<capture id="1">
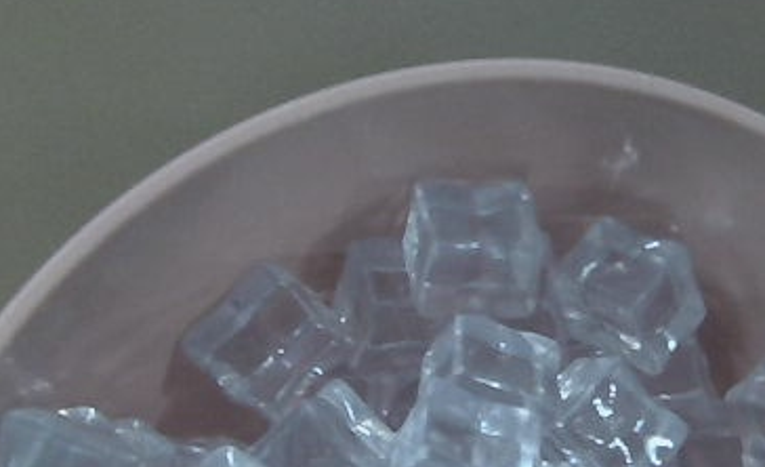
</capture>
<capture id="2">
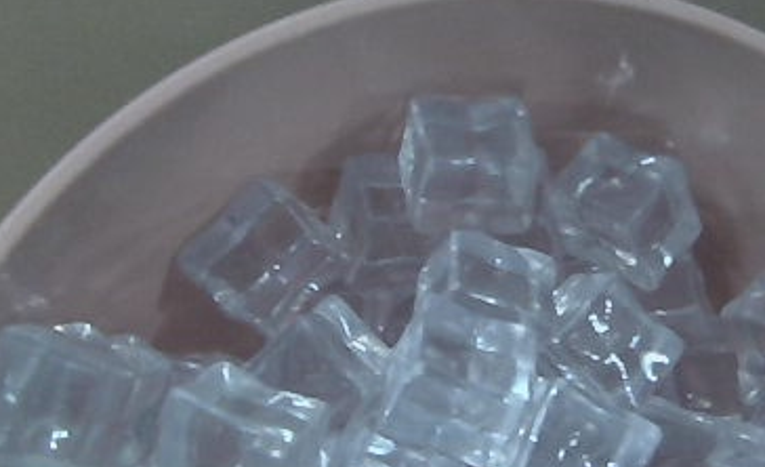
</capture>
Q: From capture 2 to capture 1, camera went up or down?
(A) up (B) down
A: (A) up
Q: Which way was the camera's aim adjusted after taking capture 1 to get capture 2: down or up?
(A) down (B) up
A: (A) down
